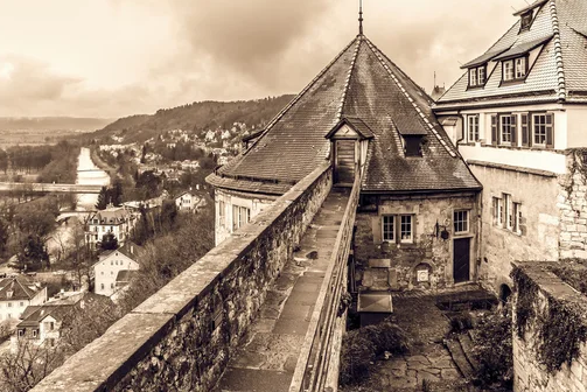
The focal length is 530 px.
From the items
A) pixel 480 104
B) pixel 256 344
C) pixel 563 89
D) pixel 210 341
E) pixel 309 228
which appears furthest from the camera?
pixel 480 104

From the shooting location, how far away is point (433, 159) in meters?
21.5

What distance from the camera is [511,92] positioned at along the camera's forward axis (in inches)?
739

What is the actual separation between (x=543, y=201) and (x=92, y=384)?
673 inches

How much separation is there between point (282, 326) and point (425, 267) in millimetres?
15424

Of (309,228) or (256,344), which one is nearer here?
(256,344)

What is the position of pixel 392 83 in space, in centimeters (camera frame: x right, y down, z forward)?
(438, -497, 2337)

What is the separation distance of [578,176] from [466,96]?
24.3 ft

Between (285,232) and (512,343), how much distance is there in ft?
26.5

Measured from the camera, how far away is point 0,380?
3094 centimetres

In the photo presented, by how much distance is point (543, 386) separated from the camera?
36.4ft

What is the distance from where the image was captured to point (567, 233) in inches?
641

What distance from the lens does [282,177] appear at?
19.4 meters

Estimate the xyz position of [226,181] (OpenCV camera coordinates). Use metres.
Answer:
(-2.77, -0.61, 22.02)

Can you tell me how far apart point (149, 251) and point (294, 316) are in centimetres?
4948

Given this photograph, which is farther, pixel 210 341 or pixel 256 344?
pixel 256 344

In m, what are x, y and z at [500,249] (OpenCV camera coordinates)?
(7.95, 2.04, 20.24)

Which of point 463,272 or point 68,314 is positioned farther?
point 68,314

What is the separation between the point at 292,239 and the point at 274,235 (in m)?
1.65

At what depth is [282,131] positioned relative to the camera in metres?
22.1

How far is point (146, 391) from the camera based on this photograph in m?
3.76

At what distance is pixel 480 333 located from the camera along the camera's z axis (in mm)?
15984

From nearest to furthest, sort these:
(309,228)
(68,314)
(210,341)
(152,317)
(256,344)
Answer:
(152,317), (210,341), (256,344), (309,228), (68,314)
